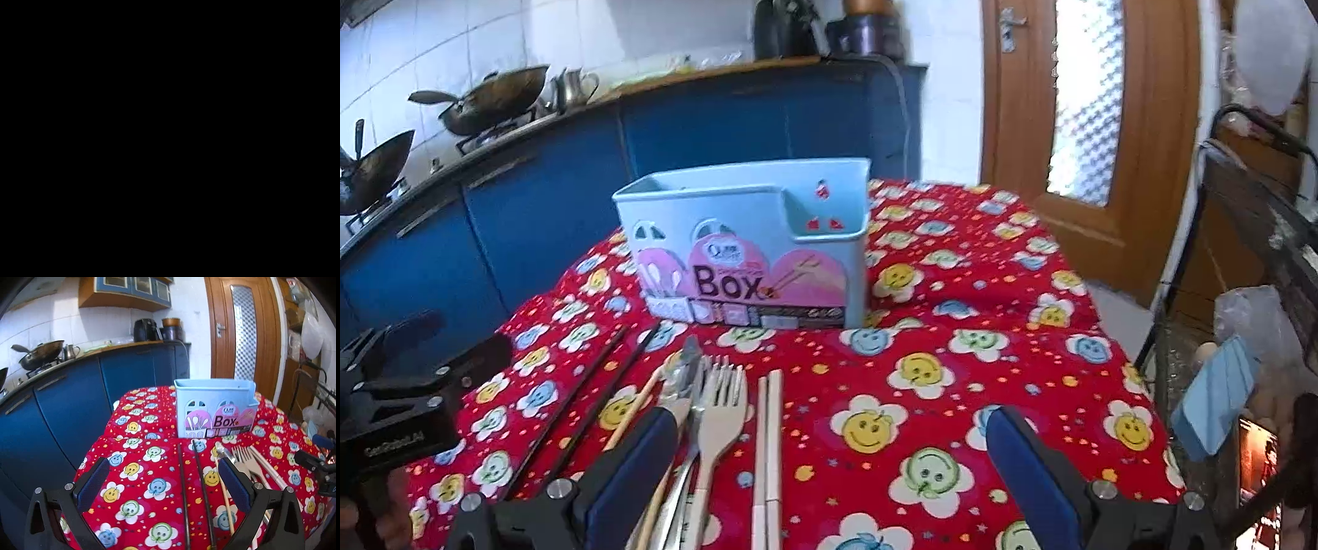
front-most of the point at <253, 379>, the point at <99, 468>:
The point at <99, 468>
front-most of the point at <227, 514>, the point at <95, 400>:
The point at <227, 514>
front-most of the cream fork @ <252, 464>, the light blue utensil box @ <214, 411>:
The cream fork
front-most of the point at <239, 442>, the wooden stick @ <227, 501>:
The wooden stick @ <227, 501>
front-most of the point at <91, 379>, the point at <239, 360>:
The point at <91, 379>
